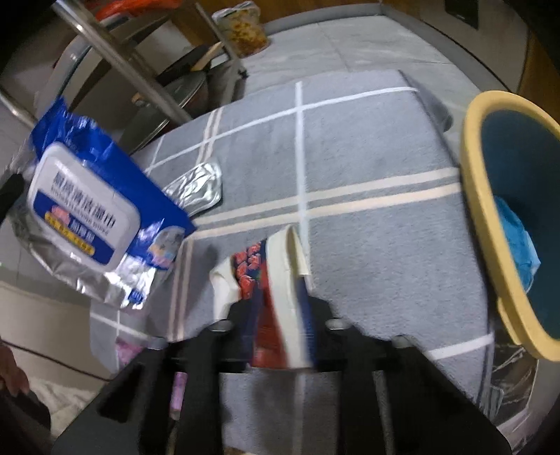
Tell me how far it is between the spot at [372, 291] and the spot at [287, 284]. Use inches.
2.3 inches

Tell me how far it is between the spot at [197, 365] and the spot at [376, 176]. Use inches.
6.5 inches

Tell me how far it is between the spot at [270, 224] and the spot at [267, 351]. Use inches.
4.0 inches

